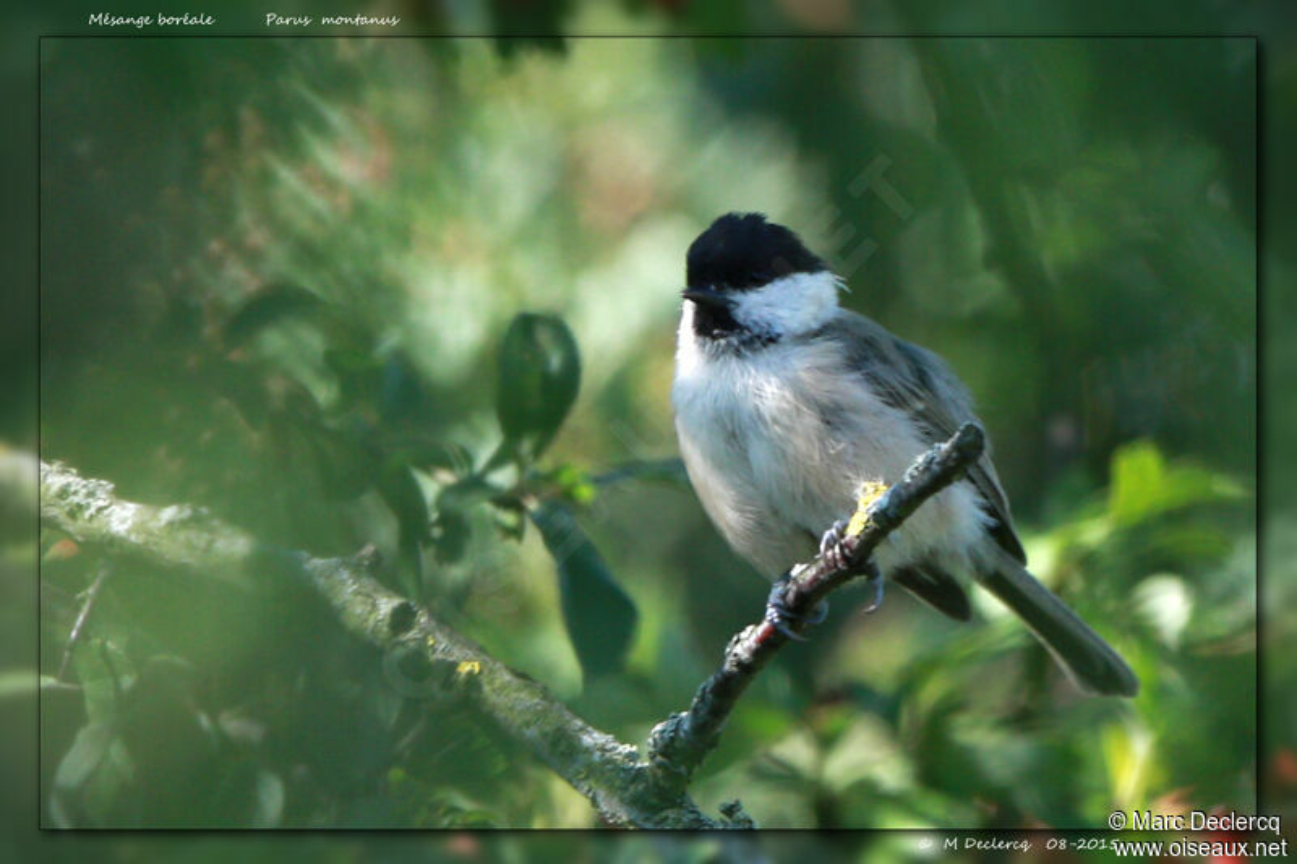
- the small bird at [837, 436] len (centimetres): 11
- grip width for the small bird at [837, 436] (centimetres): 5
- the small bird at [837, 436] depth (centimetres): 32
